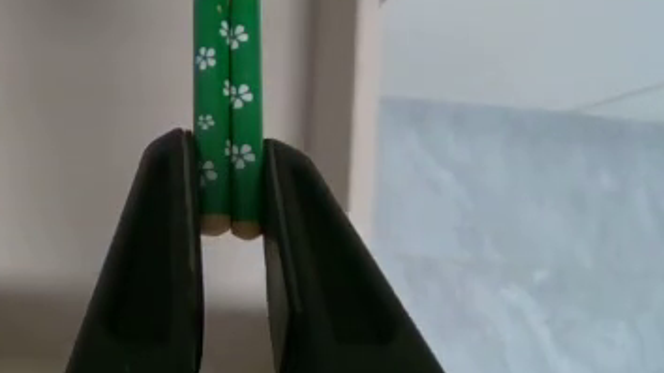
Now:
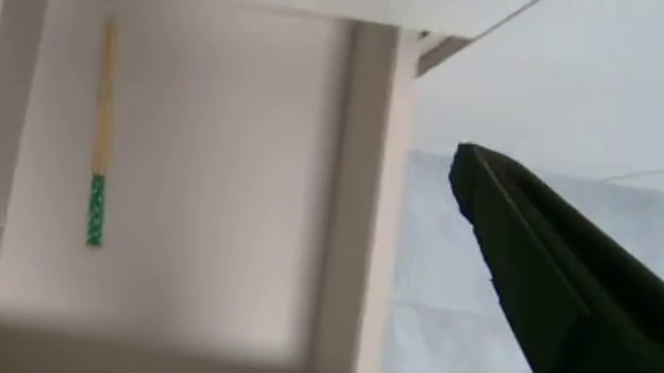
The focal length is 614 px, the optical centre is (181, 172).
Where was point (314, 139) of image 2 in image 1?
[283, 79]
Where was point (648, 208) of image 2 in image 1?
[617, 139]
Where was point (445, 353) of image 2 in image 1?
[430, 300]
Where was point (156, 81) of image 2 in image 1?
[116, 30]
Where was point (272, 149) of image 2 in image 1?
hidden
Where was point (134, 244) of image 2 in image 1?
[106, 201]
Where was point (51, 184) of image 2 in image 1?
[15, 146]
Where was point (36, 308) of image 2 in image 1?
[10, 275]
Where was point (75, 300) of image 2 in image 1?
[50, 264]
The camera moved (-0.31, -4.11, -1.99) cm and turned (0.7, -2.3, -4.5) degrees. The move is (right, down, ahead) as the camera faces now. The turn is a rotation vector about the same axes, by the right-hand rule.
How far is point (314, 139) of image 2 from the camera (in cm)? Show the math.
In image 1: (283, 79)
Lens distortion: small
Without the rotation = (283, 79) rotated by (-0.7, 2.3, 4.5) degrees = (315, 95)
Parallax in y = 95 − 139 = -44 px
Pixels from centre = 95 − 172 = -77 px
Depth = (focal length × move down − pixels from centre × move ahead) / parallax = (614 × (-4.11) − (-77) × (-1.99)) / (-44) = (-2523.54 − 153.23) / (-44) = -2676.77 / (-44) = 60.8 cm
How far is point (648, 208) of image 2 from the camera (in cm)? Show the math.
In image 1: (617, 139)
Lens distortion: small
Without the rotation = (617, 139) rotated by (-0.7, 2.3, 4.5) degrees = (656, 182)
Parallax in y = 182 − 208 = -26 px
Pixels from centre = 182 − 172 = 10 px
Depth = (focal length × move down − pixels from centre × move ahead) / parallax = (614 × (-4.11) − 10 × (-1.99)) / (-26) = (-2523.54 − (-19.9)) / (-26) = -2503.64 / (-26) = 96.3 cm
